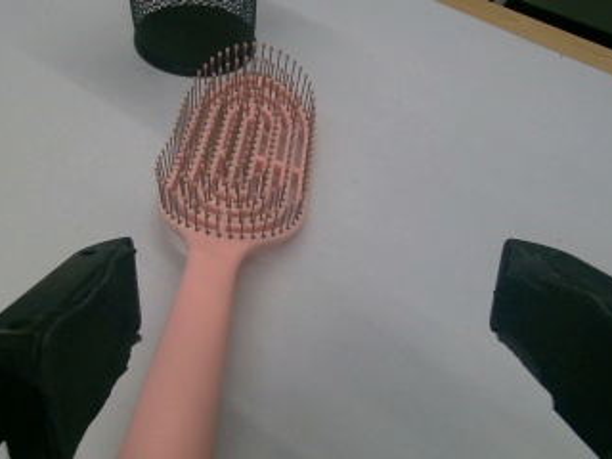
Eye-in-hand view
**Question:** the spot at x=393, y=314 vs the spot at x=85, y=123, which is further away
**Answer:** My answer is the spot at x=85, y=123.

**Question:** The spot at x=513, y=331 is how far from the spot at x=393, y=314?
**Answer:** Looks like 4.0 in.

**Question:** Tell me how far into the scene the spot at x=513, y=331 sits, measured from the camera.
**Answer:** About 3.4 in from the camera.

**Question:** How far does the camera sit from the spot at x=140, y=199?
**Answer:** I'd estimate 7.9 in.

